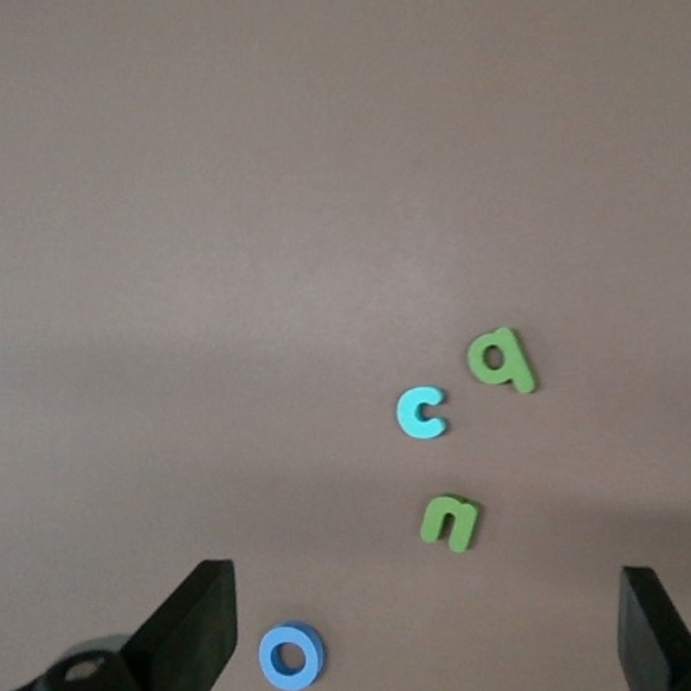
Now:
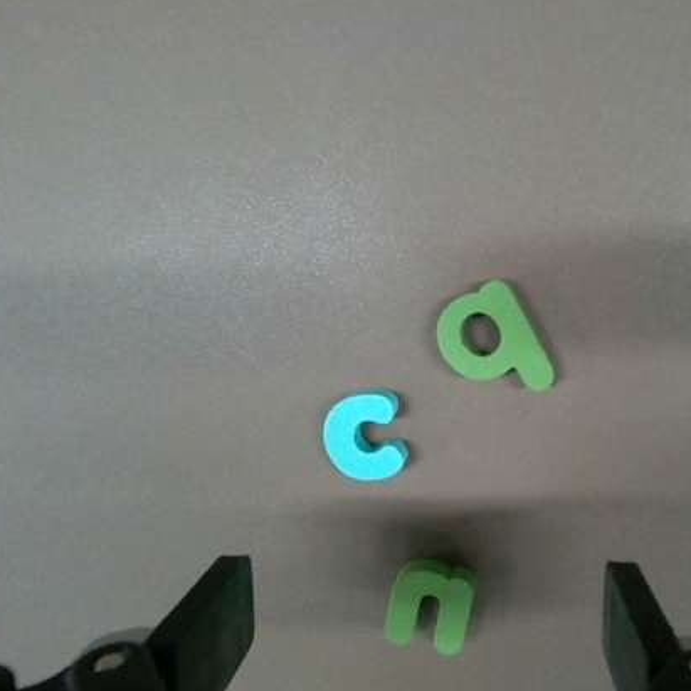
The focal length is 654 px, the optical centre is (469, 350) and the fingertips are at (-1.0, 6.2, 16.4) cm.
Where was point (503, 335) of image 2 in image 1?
[506, 359]
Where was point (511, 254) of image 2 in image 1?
[516, 314]
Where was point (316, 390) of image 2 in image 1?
[392, 384]
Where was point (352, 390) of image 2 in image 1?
[415, 385]
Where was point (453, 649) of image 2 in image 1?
[461, 549]
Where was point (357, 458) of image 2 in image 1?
[415, 424]
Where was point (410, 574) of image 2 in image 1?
[438, 499]
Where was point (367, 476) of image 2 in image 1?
[420, 435]
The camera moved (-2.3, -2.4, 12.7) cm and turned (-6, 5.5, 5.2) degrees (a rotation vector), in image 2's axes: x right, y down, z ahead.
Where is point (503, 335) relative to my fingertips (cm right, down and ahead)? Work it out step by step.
Same point in image 1: (506, 359)
Lens distortion: small
Without the rotation = (506, 359) rotated by (6, -5.5, -5.2) degrees = (441, 290)
Disparity in x = 441 - 503 = -62 px
Pixels from centre = 441 - 469 = -28 px
Depth = (focal length * move right - pixels from centre * move ahead) / disparity = (654 * (-2.3) - (-28) * 12.7) / (-62) = (-1504.2 - (-355.6)) / (-62) = -1148.6 / (-62) = 18.5 cm
Right of the camera = (x - centre x) * depth / focal length = (503 - 469) * 18.5 / 654 = 1.0 cm
Down from the camera = (y - centre y) * depth / focal length = (335 - 350) * 18.5 / 654 = -0.4 cm
Offset = (right, down, depth) - fingertips = (1.0, -0.4, 18.5) - (-1.0, 6.2, 16.4) = (2.0, -6.6, 2.1) cm
Between the fingers? no
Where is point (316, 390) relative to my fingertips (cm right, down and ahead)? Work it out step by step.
Same point in image 1: (392, 384)
Lens distortion: small
Without the rotation = (392, 384) rotated by (6, -5.5, -5.2) degrees = (328, 325)
Disparity in y = 325 - 390 = -65 px
Pixels from centre = 325 - 350 = -25 px
Depth = (focal length * move down - pixels from centre * move ahead) / disparity = (654 * (-2.4) - (-25) * 12.7) / (-65) = (-1569.6 - (-317.5)) / (-65) = -1252.1 / (-65) = 19.3 cm
Right of the camera = (x - centre x) * depth / focal length = (316 - 469) * 19.3 / 654 = -4.5 cm
Down from the camera = (y - centre y) * depth / focal length = (390 - 350) * 19.3 / 654 = 1.2 cm
Offset = (right, down, depth) - fingertips = (-4.5, 1.2, 19.3) - (-1.0, 6.2, 16.4) = (-3.5, -5.0, 2.9) cm
Between the fingers? no
